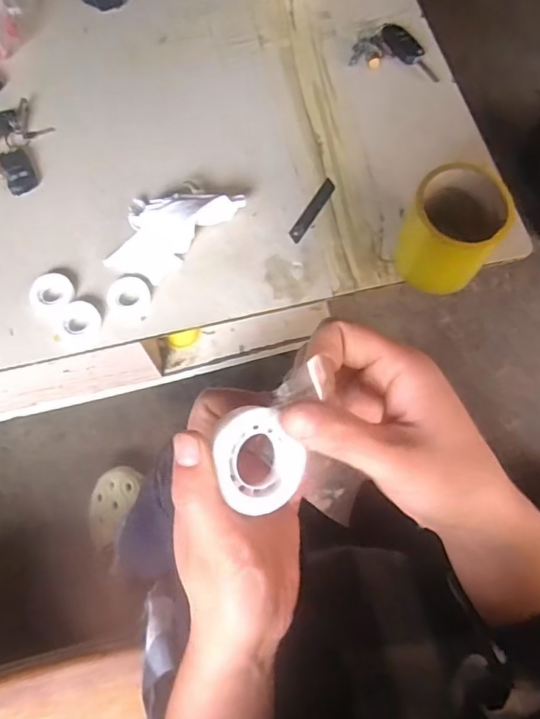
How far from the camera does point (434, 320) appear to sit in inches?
38.95

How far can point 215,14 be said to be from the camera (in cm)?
72.2

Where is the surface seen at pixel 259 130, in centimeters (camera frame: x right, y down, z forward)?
(-1.4, -29.4, 65.5)

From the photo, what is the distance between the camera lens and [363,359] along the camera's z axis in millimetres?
246

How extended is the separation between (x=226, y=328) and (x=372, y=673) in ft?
1.996

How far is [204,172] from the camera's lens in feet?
2.098

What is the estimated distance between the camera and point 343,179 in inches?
24.73

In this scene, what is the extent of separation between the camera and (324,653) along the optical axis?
435mm

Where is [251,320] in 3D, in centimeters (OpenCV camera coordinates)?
(-3.4, -7.0, 92.2)

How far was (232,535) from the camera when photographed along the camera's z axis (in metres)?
0.225

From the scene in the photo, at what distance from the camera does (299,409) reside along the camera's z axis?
225 mm

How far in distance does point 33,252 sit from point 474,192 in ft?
1.652

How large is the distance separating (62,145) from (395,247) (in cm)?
44.5

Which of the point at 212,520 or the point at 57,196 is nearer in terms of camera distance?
the point at 212,520

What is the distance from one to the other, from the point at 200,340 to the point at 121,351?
0.540 ft

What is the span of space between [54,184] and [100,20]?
0.922 ft

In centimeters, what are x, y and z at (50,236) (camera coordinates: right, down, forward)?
(-26.7, -15.0, 62.0)

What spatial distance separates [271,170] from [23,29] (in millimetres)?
428

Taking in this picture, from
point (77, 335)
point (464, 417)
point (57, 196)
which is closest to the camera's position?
point (464, 417)

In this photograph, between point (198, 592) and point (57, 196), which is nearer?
point (198, 592)

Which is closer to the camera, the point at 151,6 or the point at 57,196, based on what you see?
the point at 57,196

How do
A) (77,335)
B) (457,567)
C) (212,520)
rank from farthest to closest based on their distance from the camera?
1. (77,335)
2. (457,567)
3. (212,520)

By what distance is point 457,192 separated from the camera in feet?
1.761
